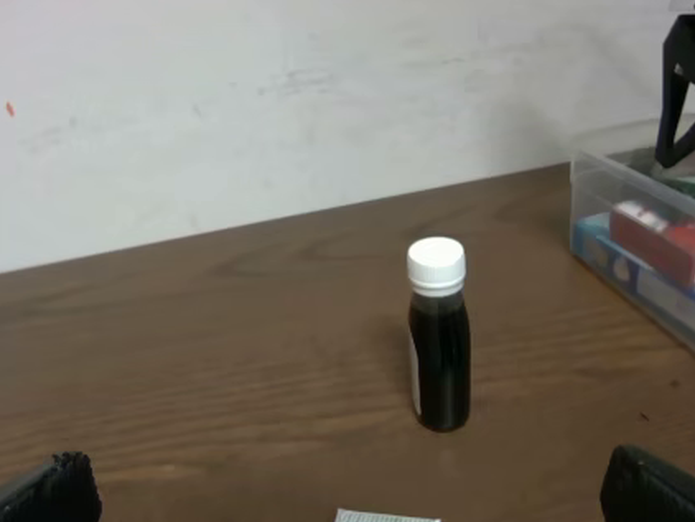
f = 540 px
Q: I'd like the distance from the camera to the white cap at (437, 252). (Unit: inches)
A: 11.0 inches
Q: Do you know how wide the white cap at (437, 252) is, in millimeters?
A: 30 millimeters
